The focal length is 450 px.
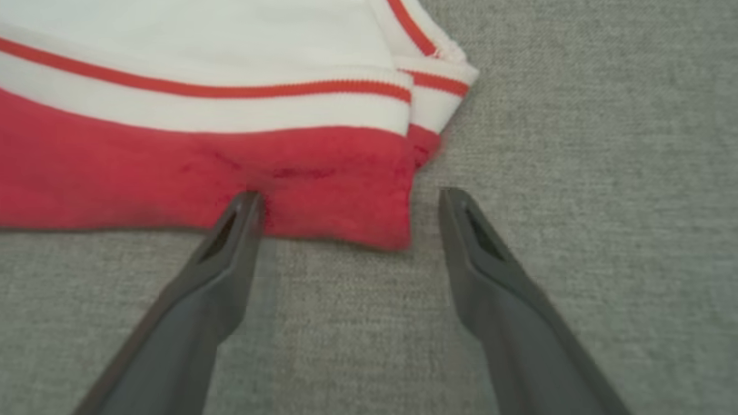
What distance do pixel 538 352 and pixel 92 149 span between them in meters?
0.108

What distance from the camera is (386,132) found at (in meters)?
0.100

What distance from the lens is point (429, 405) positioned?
0.317 ft

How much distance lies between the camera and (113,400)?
6.1 centimetres

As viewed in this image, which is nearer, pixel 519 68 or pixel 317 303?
pixel 317 303

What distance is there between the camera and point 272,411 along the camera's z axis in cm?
9.7

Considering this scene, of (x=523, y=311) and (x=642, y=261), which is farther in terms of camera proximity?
(x=642, y=261)

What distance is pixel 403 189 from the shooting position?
0.334 feet

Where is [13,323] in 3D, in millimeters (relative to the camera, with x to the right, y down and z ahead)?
(-88, 29, 105)

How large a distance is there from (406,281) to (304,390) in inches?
1.27

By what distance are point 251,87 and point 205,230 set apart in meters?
0.038

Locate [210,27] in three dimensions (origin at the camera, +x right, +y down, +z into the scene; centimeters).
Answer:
(-4.4, -5.1, 11.9)

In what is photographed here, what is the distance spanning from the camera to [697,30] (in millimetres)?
128

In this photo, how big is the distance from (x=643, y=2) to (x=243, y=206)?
13.0 cm

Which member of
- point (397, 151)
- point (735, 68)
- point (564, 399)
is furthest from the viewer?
point (735, 68)

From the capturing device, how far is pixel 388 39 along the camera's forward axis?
0.120 meters

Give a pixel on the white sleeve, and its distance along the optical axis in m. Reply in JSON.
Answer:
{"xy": [161, 14], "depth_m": 0.122}

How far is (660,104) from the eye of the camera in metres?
0.119
